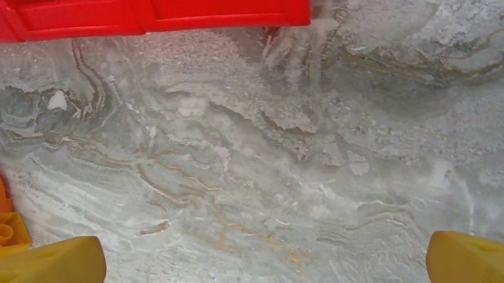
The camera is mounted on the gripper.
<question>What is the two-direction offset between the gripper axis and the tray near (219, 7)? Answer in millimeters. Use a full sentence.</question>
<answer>In the gripper frame, pointing the fingers straight at the tray near (219, 7) calls for a shift of 28 millimeters left and 51 millimeters up.</answer>
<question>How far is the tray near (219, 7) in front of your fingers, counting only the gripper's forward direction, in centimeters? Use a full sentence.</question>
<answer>The forward offset of the tray near (219, 7) from the gripper's fingertips along the gripper's pointing direction is 15.3 centimeters.</answer>
